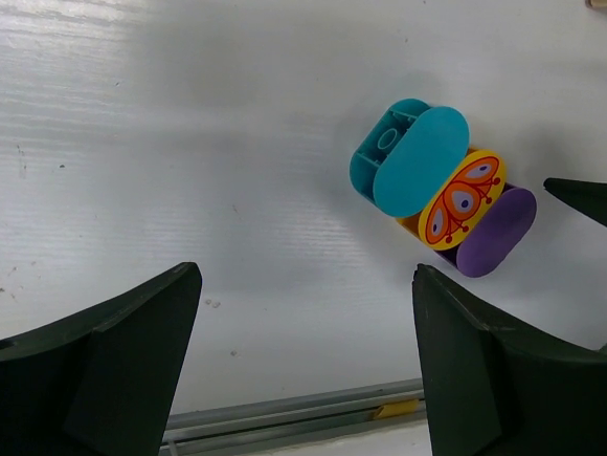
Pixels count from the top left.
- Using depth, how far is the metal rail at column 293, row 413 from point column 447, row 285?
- The segment joining the metal rail at column 293, row 413 and point column 447, row 285 has a length of 22.3 centimetres.
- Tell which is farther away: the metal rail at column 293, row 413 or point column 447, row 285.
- Comparing point column 447, row 285 and the metal rail at column 293, row 413, the more distant object is the metal rail at column 293, row 413.
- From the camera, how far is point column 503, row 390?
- Along the camera's viewing axis, point column 503, row 390 is 6.8 centimetres out.
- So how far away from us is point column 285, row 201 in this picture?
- Along the camera's viewing axis, point column 285, row 201 is 22.9 centimetres out.
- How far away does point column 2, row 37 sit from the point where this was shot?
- Relative to the camera, point column 2, row 37 sits at a depth of 16.5 centimetres.
